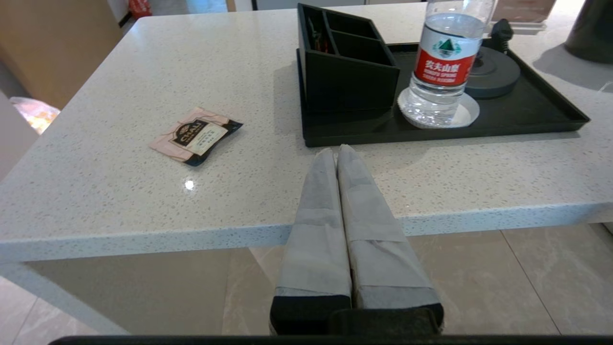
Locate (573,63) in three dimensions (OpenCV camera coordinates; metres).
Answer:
(0.448, -0.195, 0.526)

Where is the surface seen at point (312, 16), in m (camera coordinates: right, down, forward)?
(0.005, -0.244, 0.468)

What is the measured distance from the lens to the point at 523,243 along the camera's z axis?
1.228 meters

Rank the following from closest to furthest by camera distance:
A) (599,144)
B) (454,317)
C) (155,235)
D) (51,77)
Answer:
(155,235) → (599,144) → (454,317) → (51,77)

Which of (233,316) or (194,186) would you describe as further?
(233,316)

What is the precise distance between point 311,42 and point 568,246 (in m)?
1.365

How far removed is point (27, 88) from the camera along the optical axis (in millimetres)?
1635

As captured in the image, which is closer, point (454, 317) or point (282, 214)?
point (282, 214)

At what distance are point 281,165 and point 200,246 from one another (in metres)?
0.126

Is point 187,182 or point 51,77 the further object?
point 51,77

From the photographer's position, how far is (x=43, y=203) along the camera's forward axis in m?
0.337

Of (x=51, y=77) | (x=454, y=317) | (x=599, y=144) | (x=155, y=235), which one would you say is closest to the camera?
(x=155, y=235)

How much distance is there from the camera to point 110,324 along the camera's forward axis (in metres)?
0.481

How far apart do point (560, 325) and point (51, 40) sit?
2758 mm

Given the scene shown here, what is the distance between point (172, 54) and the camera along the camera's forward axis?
1.881 ft

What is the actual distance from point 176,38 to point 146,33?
7.5cm

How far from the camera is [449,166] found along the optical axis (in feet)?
1.180

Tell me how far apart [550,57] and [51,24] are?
7.858ft

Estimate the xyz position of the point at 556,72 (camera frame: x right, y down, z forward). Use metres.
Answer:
(0.401, -0.171, 0.504)

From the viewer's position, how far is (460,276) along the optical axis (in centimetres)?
114.9

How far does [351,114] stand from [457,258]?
3.312ft

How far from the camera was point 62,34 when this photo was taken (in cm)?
188.3

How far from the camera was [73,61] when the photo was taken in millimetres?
1949
